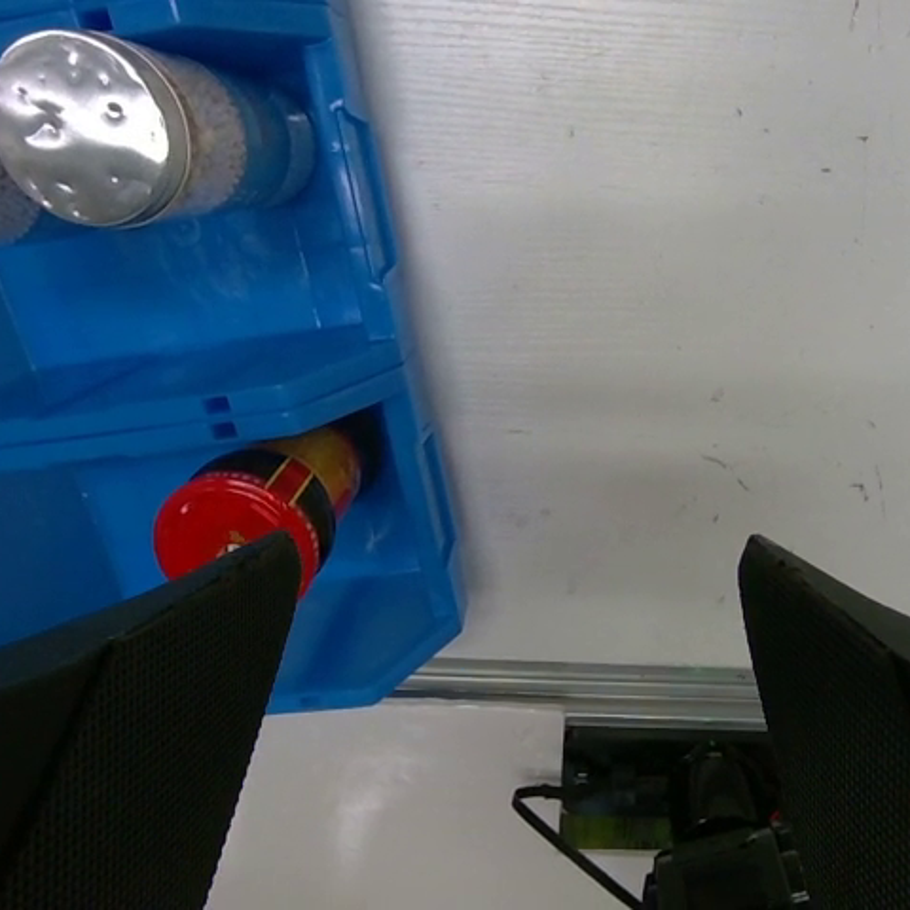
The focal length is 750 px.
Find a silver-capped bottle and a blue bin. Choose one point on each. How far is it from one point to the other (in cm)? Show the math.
Silver-capped bottle: at (120, 133), depth ≈ 23.0 cm
Blue bin: at (116, 359), depth ≈ 41.2 cm
Gap across the image ≈ 11.6 cm
Depth gap = 41.2 - 23.0 = 18.2 cm
Straight-line distance = sqrt(gap across the image^2 + depth gap^2) = sqrt(11.6^2 + 18.2^2) = 21.6 cm
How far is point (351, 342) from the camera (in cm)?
35.6
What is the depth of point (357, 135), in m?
0.339
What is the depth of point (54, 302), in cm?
40.1
